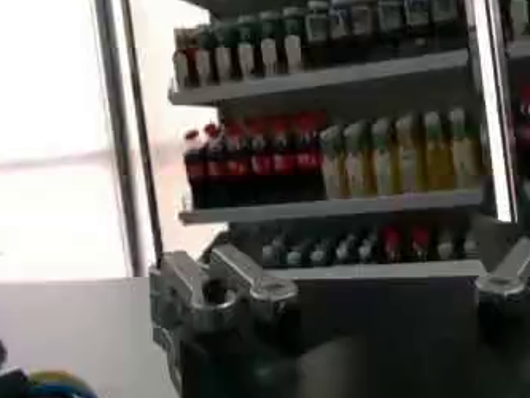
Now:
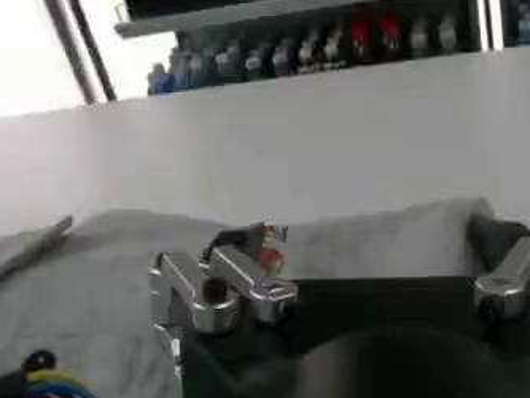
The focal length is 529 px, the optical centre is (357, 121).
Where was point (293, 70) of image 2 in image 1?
[329, 265]
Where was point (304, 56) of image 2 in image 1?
[341, 254]
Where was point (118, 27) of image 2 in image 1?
[182, 215]
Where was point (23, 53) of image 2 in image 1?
[89, 229]
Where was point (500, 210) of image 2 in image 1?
hidden
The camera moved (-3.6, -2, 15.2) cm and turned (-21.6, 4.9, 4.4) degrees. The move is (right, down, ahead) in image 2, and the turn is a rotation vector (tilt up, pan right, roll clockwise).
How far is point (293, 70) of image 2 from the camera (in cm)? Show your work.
Same point in image 1: (329, 265)
Lens distortion: small
Without the rotation = (329, 265) rotated by (21.6, -4.9, -4.4) degrees = (288, 66)
Disparity in x = 288 − 293 = -5 px, too small to triangulate
Depth by eye ≈ 135.9 cm
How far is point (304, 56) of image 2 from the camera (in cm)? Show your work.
Same point in image 1: (341, 254)
Lens distortion: small
Without the rotation = (341, 254) rotated by (21.6, -4.9, -4.4) degrees = (298, 54)
Disparity in x = 298 − 304 = -6 px, too small to triangulate
Depth by eye ≈ 131.9 cm
